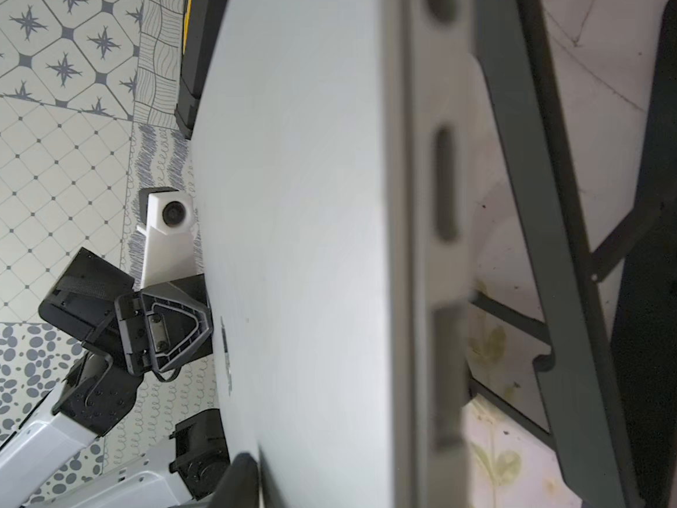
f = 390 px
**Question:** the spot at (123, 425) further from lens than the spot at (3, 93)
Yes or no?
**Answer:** yes

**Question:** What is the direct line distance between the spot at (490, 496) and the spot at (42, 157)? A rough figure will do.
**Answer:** around 30in

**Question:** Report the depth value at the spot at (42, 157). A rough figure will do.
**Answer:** around 25in

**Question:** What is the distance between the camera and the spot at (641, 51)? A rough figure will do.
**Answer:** around 8in

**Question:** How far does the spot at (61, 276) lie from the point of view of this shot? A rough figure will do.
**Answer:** around 13in

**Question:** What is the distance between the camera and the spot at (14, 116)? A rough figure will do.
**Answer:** around 24in

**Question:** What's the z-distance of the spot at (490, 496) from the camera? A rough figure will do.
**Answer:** around 10in

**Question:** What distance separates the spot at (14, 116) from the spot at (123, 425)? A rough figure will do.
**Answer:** around 21in

